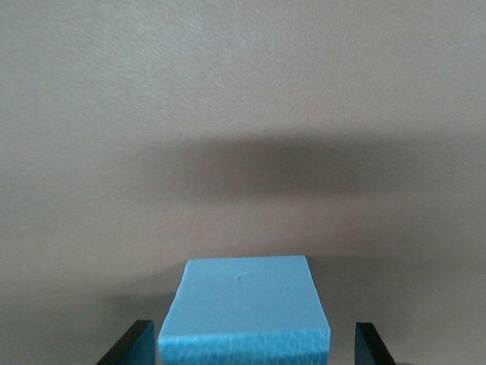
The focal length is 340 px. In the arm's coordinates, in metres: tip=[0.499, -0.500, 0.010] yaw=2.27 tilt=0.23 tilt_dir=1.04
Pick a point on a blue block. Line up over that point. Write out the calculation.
Blue block: pixel (244, 338)
Where the gripper would land: (256, 328)
Gap right in the image ~ -0.004 m
Gap up in the image ~ 0.028 m, after correcting for the viewing angle (in raw pixels, the point is below the landing spot)
Image right, in the arm's axes = (cos(yaw), sin(yaw)) = (cos(2.27), sin(2.27)) = (-0.644, 0.765)
Image up, in the arm's axes = (-sin(yaw), cos(yaw)) = (-0.765, -0.644)
Move = gap right * image right + gap up * image up = -0.004 * (-0.644, 0.765) + 0.028 * (-0.765, -0.644) = (-0.019, -0.021) m
Target = tip + move = (0.499, -0.500) + (-0.019, -0.021) = (0.480, -0.521) m
Distance to move = sqrt((-0.019)**2 + (-0.021)**2) = 0.028 m
Lined up already (within 0.02 m)? 0.028 >= 0.02, so no
